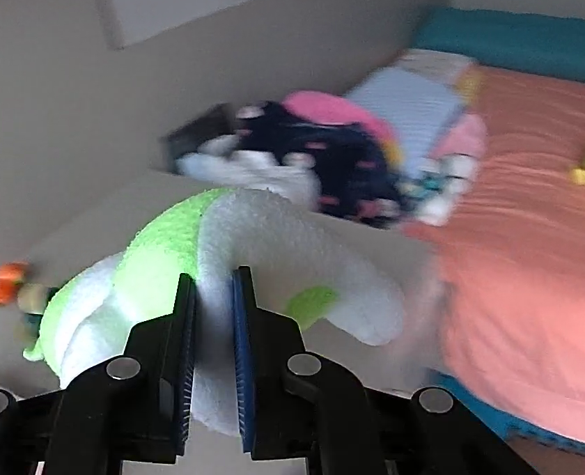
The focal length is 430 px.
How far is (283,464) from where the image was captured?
12.22 inches

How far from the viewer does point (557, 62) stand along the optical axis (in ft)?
4.814

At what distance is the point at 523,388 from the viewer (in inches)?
33.58

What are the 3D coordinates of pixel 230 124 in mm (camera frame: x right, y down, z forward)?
(-125, -231, 847)

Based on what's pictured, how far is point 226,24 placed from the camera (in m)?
0.772

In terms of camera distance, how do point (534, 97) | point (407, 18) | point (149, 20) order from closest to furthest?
point (149, 20) < point (534, 97) < point (407, 18)

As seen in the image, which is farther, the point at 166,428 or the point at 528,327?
the point at 528,327

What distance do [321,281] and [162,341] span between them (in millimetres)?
75

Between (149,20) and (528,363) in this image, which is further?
(528,363)

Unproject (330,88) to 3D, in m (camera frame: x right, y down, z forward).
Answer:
(0.120, -0.428, 1.194)

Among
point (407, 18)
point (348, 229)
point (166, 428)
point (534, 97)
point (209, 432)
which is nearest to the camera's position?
point (166, 428)

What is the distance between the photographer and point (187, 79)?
73.0 cm

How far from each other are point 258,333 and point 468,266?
83.9 cm

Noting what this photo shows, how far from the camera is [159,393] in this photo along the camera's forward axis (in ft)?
0.247

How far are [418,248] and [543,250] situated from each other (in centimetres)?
52.7

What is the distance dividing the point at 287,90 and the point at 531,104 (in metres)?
0.971

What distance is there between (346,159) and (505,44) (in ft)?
4.526

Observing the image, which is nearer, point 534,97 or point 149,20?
point 149,20

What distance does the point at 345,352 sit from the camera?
1.286ft

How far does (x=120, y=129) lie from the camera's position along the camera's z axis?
636 millimetres

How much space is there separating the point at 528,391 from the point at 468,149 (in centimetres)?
61.8

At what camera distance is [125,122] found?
644 millimetres

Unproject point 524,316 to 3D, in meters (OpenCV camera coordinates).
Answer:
(0.485, 0.175, 0.786)
